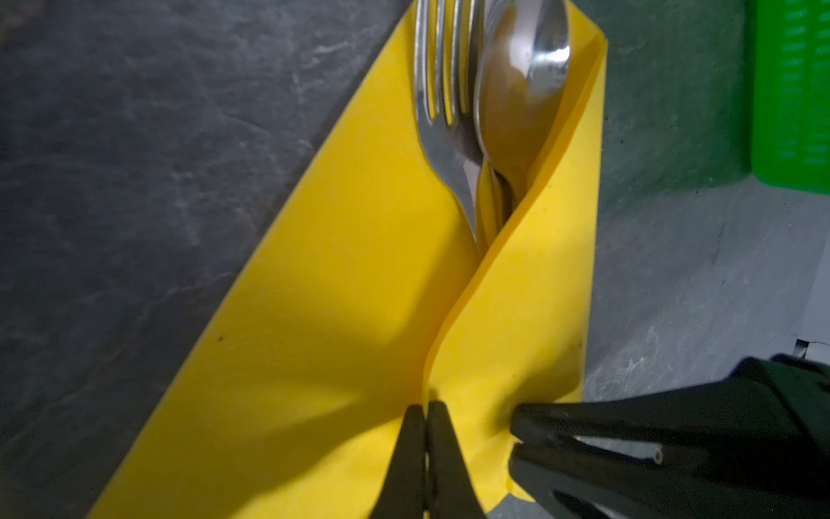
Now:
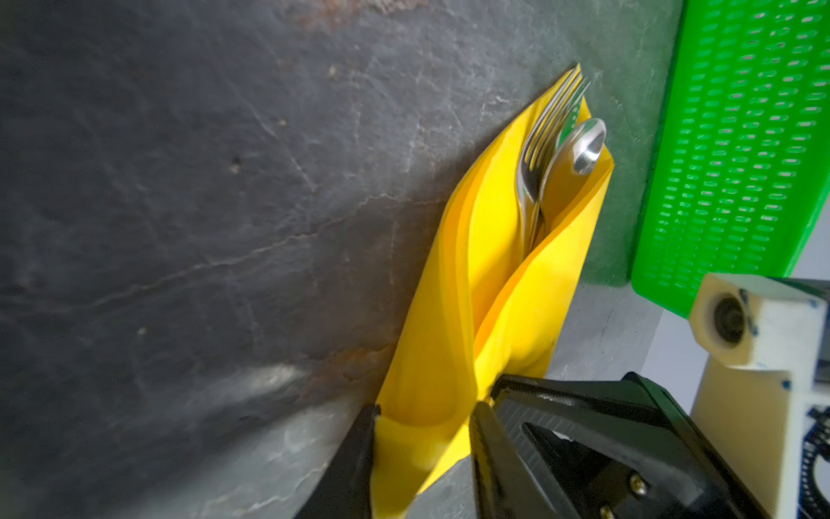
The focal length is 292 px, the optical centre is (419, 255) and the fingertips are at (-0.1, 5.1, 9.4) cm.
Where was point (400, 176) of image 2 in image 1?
[187, 254]
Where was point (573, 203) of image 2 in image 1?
[552, 138]
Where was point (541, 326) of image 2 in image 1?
[549, 328]
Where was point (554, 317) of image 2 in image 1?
[569, 307]
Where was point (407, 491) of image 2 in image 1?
out of view
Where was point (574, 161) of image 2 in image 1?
[526, 79]
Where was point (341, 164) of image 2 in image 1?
[71, 292]
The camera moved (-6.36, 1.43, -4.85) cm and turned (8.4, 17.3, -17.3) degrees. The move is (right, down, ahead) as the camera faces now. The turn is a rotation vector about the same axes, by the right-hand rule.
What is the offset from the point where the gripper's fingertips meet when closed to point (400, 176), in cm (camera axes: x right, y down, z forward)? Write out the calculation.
In image 1: (187, 254)
Lens distortion: small
With the camera's turn undone = (187, 254) rotated by (-8.4, -17.3, 17.3) degrees = (5, 193)
Shift in x = 5 - 400 = -395 px
Pixels from centre = 5 - 419 = -414 px
Depth = (focal length × move right - pixels from centre × move ahead) / shift = (292 × (-6.36) - (-414) × (-4.85)) / (-395) = (-1857.12 - 2007.9) / (-395) = -3865.02 / (-395) = 9.8 cm
Right of the camera ≈ -0.7 cm
Down from the camera ≈ -2.5 cm
From the fingertips = (right, down, depth) - fingertips = (-0.7, -2.5, 9.8) - (-0.1, 5.1, 9.4) = (-0.6, -7.6, 0.4) cm
Would the fingertips close on that exact spot? no
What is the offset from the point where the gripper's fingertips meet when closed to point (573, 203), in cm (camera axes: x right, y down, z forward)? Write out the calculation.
In image 1: (552, 138)
Lens distortion: small
With the camera's turn undone = (552, 138) rotated by (-8.4, -17.3, 17.3) degrees = (473, 220)
Shift in x = 473 - 573 = -100 px
Pixels from centre = 473 - 419 = 54 px
Depth = (focal length × move right - pixels from centre × move ahead) / shift = (292 × (-6.36) - 54 × (-4.85)) / (-100) = (-1857.12 - (-261.9)) / (-100) = -1595.22 / (-100) = 16.0 cm
Right of the camera ≈ 8.4 cm
Down from the camera ≈ -2.6 cm
From the fingertips = (right, down, depth) - fingertips = (8.4, -2.6, 16.0) - (-0.1, 5.1, 9.4) = (8.5, -7.7, 6.6) cm
Would the fingertips close on that exact spot? no
